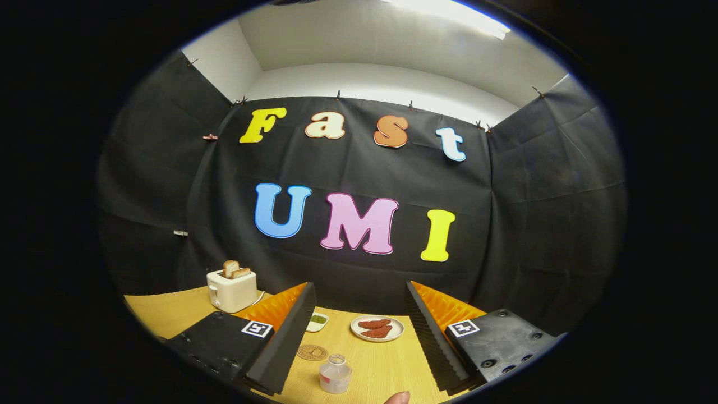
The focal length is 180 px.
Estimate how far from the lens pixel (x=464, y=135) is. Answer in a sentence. Along the camera's viewing axis, pixel (x=464, y=135) is 98.1 centimeters out.
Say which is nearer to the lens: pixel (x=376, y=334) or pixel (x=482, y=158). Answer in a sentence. Between pixel (x=376, y=334) and pixel (x=482, y=158), the lens is nearest to pixel (x=376, y=334).
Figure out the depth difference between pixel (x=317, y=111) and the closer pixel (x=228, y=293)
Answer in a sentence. The camera's distance to pixel (x=317, y=111) is greater than its distance to pixel (x=228, y=293) by 52.5 centimeters.
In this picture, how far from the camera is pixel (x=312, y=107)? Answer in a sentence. As far as I can tell, pixel (x=312, y=107) is 96.1 centimeters from the camera.
